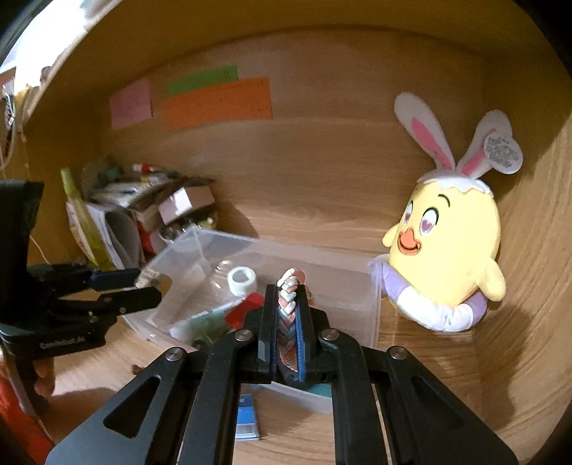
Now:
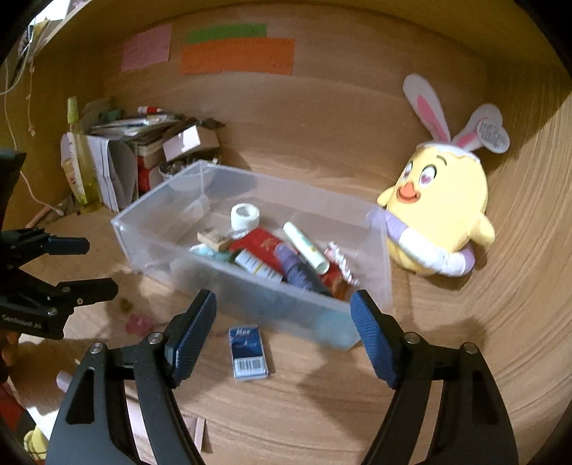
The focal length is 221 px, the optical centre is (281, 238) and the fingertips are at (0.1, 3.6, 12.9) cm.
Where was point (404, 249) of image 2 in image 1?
[403, 311]
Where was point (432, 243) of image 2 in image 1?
[434, 301]
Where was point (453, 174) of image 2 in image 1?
[458, 214]
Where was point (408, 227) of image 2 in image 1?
[408, 285]
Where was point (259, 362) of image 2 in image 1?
[250, 428]
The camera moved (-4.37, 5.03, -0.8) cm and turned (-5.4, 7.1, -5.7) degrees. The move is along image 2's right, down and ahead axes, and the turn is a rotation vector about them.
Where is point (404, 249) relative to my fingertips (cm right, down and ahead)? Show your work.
In image 1: (403, 311)
Lens distortion: too large to triangulate
Depth by eye ≈ 21.1 cm
Right of the camera ≈ 13.2 cm
Down from the camera ≈ 1.2 cm
From the fingertips = (right, down, depth) − fingertips = (13.2, 1.2, 21.1) − (0.1, 3.6, 12.9) = (13.1, -2.4, 8.2) cm
Between the fingers? no
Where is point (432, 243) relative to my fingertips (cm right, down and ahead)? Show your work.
In image 1: (434, 301)
Lens distortion: too large to triangulate
Depth by eye ≈ 19.9 cm
Right of the camera ≈ 16.3 cm
Down from the camera ≈ 0.5 cm
From the fingertips = (right, down, depth) − fingertips = (16.3, 0.5, 19.9) − (0.1, 3.6, 12.9) = (16.2, -3.1, 7.0) cm
Between the fingers? no
